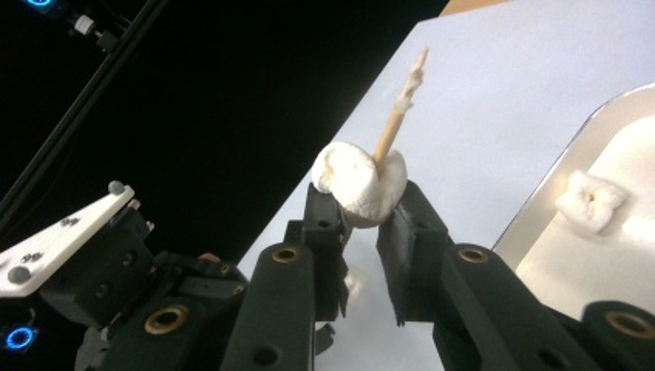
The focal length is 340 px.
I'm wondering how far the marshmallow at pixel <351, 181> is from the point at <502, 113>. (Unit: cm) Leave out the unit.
23.0
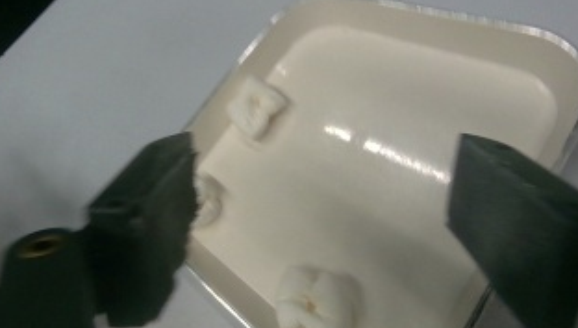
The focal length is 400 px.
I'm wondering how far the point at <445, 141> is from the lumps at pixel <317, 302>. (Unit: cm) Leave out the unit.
8.1
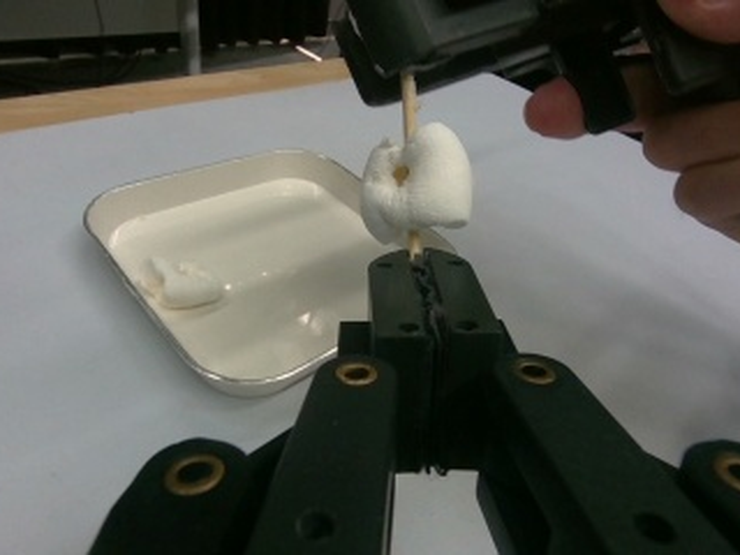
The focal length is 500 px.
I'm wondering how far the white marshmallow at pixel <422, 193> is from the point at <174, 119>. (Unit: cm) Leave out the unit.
31.0
